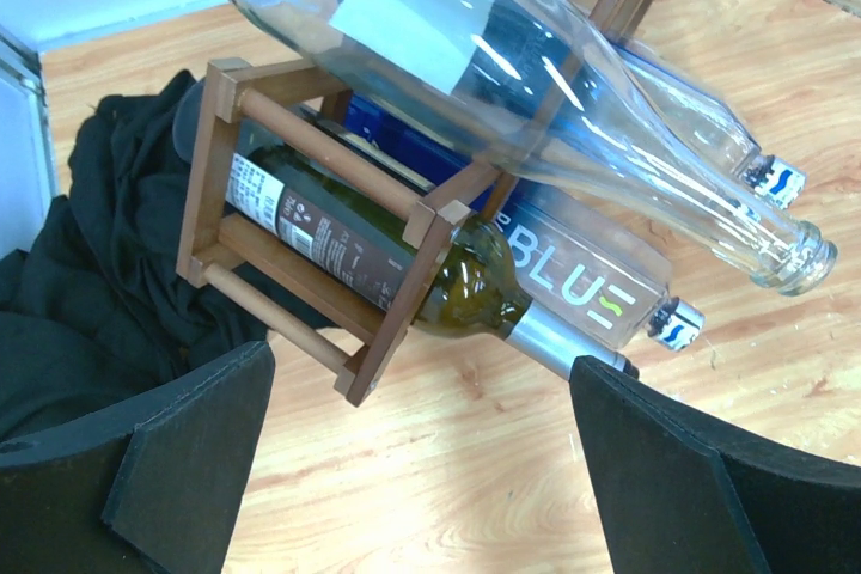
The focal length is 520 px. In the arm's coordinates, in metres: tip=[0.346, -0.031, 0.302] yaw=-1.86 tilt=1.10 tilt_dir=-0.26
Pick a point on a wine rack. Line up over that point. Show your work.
Wine rack: at (252, 92)
Going straight down, the gripper lands at: (442, 394)
Gap right in the picture ~ -0.078 m
Gap up in the picture ~ 0.120 m
Picture right, in the arm's axes = (cos(yaw), sin(yaw)) = (cos(-1.86), sin(-1.86)) = (-0.285, -0.958)
Picture up, in the arm's axes = (-sin(yaw), cos(yaw)) = (0.958, -0.285)
Move = gap right * picture right + gap up * picture up = -0.078 * (-0.285, -0.958) + 0.120 * (0.958, -0.285) = (0.137, 0.041) m
Goal = tip + move = (0.346, -0.031) + (0.137, 0.041) = (0.483, 0.010) m
Length of the move = sqrt(0.137**2 + 0.041**2) = 0.143 m
Lined up already (within 0.02 m)? 0.143 >= 0.02, so no
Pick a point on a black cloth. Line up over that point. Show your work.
Black cloth: at (86, 325)
Going straight down, the gripper lands at: (442, 394)
Gap right in the picture ~ -0.277 m
Gap up in the picture ~ 0.046 m
Picture right, in the arm's axes = (cos(yaw), sin(yaw)) = (cos(-1.86), sin(-1.86)) = (-0.285, -0.958)
Picture up, in the arm's axes = (-sin(yaw), cos(yaw)) = (0.958, -0.285)
Move = gap right * picture right + gap up * picture up = -0.277 * (-0.285, -0.958) + 0.046 * (0.958, -0.285) = (0.123, 0.252) m
Goal = tip + move = (0.346, -0.031) + (0.123, 0.252) = (0.469, 0.221) m
Length of the move = sqrt(0.123**2 + 0.252**2) = 0.280 m
Lined up already (within 0.02 m)? 0.280 >= 0.02, so no
